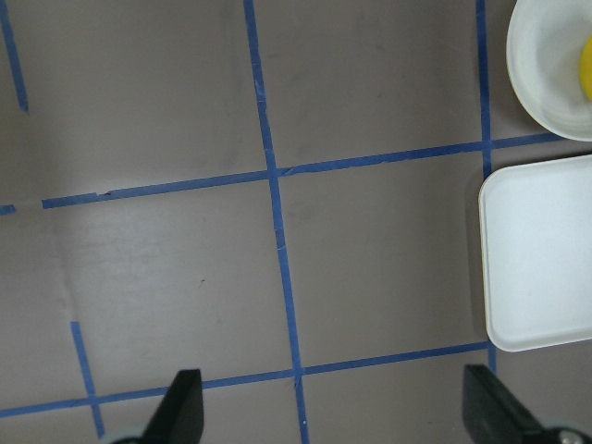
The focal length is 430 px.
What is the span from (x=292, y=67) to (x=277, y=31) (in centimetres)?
3.9

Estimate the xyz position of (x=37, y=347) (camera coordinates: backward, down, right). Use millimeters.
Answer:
(-498, 146, -303)

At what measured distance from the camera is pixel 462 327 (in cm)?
51.7

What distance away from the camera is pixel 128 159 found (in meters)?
0.459

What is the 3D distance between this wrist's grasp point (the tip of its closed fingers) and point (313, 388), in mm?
392

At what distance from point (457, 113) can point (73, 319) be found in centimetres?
48.8

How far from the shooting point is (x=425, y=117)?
46.5 cm

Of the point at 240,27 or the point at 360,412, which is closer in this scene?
the point at 240,27

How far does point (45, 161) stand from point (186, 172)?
148 millimetres

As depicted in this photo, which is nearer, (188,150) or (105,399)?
(188,150)

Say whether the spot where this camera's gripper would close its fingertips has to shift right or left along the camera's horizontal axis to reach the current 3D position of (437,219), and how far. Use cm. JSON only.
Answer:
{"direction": "right", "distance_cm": 14.6}

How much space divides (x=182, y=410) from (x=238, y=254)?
36.6 centimetres

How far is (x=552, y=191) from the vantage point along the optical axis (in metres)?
0.486

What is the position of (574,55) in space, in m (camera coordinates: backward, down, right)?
(-0.454, -0.178, 0.295)

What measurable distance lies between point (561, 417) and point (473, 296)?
0.701 feet

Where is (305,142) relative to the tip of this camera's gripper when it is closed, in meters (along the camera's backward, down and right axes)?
(-0.304, -0.143, -0.003)

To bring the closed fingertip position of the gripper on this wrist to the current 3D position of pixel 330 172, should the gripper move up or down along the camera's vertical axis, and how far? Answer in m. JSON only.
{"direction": "up", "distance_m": 0.112}

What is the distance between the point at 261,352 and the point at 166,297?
12.9 cm

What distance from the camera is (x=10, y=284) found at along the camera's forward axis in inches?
18.96

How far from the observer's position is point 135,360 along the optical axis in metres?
0.507

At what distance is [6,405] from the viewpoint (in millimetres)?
512

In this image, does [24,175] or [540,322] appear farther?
[540,322]

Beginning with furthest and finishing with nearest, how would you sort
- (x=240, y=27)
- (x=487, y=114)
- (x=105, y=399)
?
1. (x=105, y=399)
2. (x=487, y=114)
3. (x=240, y=27)

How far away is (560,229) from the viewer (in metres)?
0.496

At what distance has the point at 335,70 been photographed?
1.478 ft

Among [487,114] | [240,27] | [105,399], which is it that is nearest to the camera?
[240,27]

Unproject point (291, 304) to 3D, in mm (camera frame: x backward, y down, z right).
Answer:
(-501, 96, -7)
